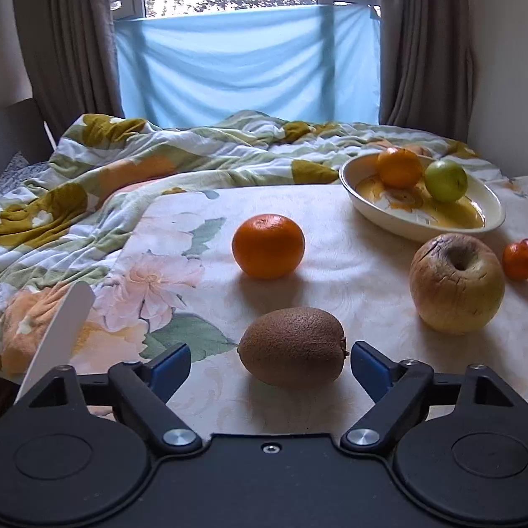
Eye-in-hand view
For this photo, is the brown kiwi or the rumpled flowered quilt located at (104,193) closer to the camera? Answer in a sentence. Answer: Of the two, the brown kiwi and the rumpled flowered quilt, the one nearest the camera is the brown kiwi.
I'm curious how wide the brown kiwi is. A rough figure will do. Tell me briefly. Answer: Edge to edge, the brown kiwi spans 6cm.
